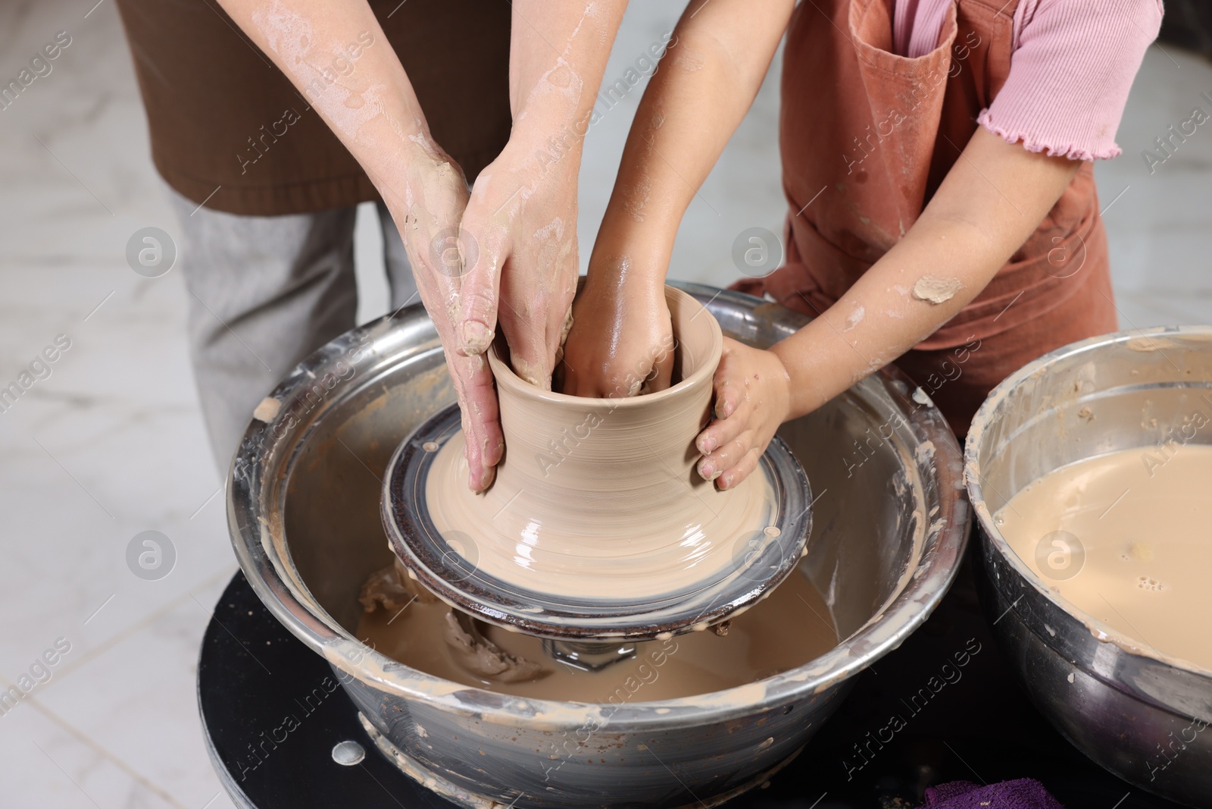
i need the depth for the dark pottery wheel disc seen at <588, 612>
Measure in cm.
Looks like 92.1 centimeters.
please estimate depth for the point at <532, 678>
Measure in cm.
About 103.6 centimeters from the camera.
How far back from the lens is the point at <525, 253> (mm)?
903 millimeters.
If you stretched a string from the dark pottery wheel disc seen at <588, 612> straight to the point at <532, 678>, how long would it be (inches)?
It comes to 5.3 inches.
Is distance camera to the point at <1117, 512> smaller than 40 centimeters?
No.
